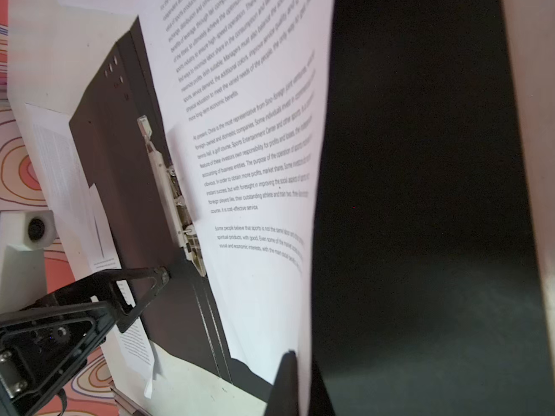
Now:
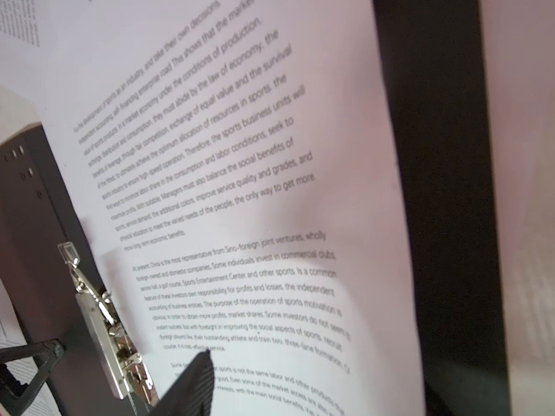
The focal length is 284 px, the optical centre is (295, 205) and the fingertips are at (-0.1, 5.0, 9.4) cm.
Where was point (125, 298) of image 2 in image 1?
[185, 168]
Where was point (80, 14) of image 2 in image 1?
out of view
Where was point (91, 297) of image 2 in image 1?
[164, 174]
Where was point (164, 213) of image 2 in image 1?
[224, 76]
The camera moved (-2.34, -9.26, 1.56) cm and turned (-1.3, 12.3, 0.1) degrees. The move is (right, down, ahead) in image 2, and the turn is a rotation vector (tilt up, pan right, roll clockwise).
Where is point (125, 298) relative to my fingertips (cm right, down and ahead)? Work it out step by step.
In image 1: (185, 168)
Lens distortion: small
With the camera's turn undone = (185, 168) rotated by (1.3, -12.3, -0.1) degrees = (107, 157)
Parallax in y = 157 - 298 = -141 px
Pixels from centre = 157 - 205 = -48 px
Depth = (focal length · move down - pixels from centre · move ahead) / parallax = (284 · (-9.26) - (-48) · 1.56) / (-141) = (-2629.84 - (-74.88)) / (-141) = -2554.96 / (-141) = 18.1 cm
Right of the camera ≈ -10.7 cm
Down from the camera ≈ 5.5 cm
From the fingertips = (right, down, depth) - fingertips = (-10.7, 5.5, 18.1) - (-0.1, 5.0, 9.4) = (-10.6, 0.5, 8.7) cm
Between the fingers? no
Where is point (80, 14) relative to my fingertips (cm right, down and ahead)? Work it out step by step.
In image 1: out of view, so can't triangulate
Estimated depth ≈ 13.8 cm
Right of the camera ≈ -10.4 cm
Down from the camera ≈ -8.7 cm
From the fingertips = (right, down, depth) - fingertips = (-10.4, -8.7, 13.8) - (-0.1, 5.0, 9.4) = (-10.3, -13.7, 4.4) cm
Between the fingers? no
